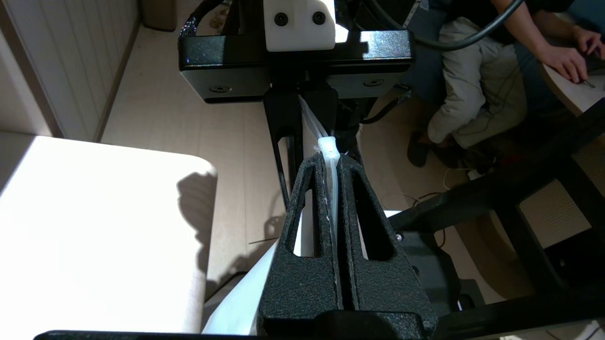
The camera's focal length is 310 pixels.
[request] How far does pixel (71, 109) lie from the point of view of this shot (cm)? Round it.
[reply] 96 centimetres
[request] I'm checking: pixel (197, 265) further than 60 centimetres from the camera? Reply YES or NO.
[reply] NO
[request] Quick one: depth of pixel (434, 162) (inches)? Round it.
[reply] 70 inches
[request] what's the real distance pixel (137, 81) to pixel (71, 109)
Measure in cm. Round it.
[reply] 52 centimetres
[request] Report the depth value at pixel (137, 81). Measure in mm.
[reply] 1425 millimetres
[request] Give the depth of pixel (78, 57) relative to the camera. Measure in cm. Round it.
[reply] 97 centimetres
